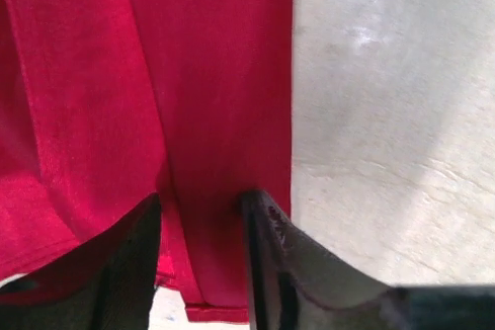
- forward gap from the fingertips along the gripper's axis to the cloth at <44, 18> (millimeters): 35
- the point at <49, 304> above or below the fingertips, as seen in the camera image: below
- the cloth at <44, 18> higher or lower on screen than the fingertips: higher
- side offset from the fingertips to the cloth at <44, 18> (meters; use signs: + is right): -0.05
